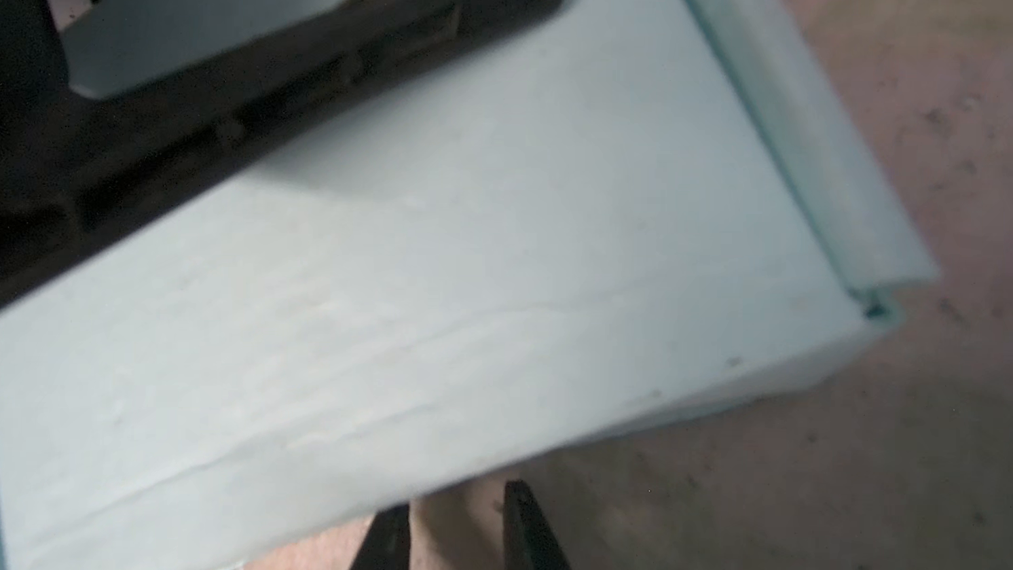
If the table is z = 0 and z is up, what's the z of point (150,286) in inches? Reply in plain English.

It's 1.5in up.

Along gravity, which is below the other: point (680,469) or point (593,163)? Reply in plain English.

It's point (680,469).

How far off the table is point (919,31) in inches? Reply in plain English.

Its height is 0.0in.

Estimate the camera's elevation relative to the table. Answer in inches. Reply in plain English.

The camera is at 4.1in.

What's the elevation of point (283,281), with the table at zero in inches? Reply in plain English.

Its height is 1.5in.

